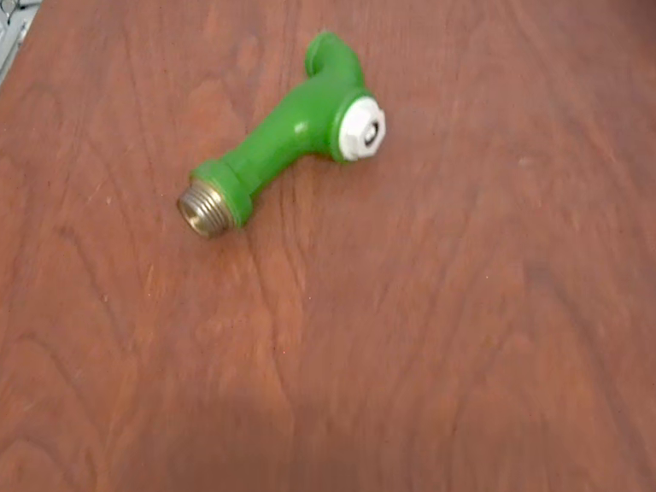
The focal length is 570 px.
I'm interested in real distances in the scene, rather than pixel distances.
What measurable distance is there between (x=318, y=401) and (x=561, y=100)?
152 mm

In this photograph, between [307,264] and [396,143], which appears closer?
[307,264]

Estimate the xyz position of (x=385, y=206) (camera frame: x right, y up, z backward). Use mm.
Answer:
(21, 14, -229)

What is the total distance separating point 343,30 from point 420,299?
0.15 meters

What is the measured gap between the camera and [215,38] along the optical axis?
30.8 cm

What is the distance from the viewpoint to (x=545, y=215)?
21.7 cm

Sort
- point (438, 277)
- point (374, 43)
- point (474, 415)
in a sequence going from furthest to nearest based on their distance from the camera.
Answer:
point (374, 43) > point (438, 277) > point (474, 415)

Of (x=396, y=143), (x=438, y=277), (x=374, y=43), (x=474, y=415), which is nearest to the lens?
(x=474, y=415)

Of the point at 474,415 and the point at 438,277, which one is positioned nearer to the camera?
the point at 474,415

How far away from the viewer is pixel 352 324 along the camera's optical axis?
0.20 m

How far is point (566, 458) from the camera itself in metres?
0.17

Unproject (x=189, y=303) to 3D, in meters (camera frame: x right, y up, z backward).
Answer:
(-0.054, -0.021, -0.215)

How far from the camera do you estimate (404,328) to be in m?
0.20

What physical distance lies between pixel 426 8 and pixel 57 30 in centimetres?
21.2

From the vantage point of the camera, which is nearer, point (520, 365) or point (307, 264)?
point (520, 365)

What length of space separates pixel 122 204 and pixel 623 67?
0.708 feet

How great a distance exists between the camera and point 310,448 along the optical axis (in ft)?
0.58

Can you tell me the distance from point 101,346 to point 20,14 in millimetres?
288

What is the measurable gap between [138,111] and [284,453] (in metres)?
0.18

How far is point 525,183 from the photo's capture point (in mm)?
226

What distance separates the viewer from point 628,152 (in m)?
0.23

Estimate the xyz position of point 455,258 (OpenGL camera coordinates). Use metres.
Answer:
(0.044, -0.005, -0.211)

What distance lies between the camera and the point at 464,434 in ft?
0.58
